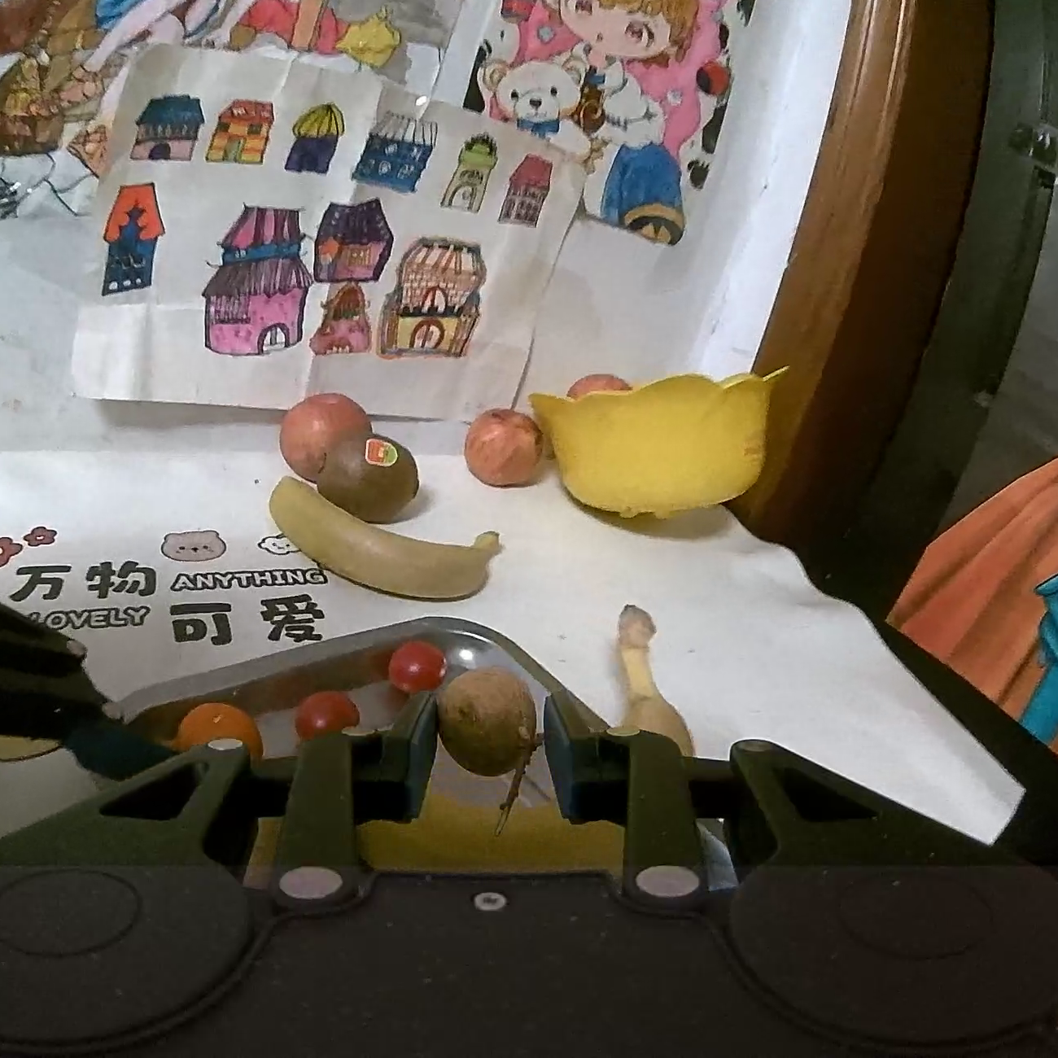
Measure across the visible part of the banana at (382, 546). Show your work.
Actual size: about 13.5 cm
Edge pixels: (271, 517), (486, 575)
Apparent size = sqrt((486 - 271)^2 + (575 - 517)^2) = 223 px
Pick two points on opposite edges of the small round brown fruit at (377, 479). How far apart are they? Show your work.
Actual size: about 6.2 cm
Edge pixels: (328, 452), (412, 499)
Apparent size = sqrt((412 - 328)^2 + (499 - 452)^2) = 96 px
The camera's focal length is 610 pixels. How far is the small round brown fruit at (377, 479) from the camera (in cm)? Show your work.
Distance from the camera = focal length * actual size / apparent size = 610 * 6.2 / 96 = 39.4 cm
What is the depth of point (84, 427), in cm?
37.0
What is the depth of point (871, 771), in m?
0.293
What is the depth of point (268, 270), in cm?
37.8
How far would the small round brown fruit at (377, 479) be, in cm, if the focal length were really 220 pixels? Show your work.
Distance from the camera = focal length * actual size / apparent size = 220 * 6.2 / 96 = 14.2 cm
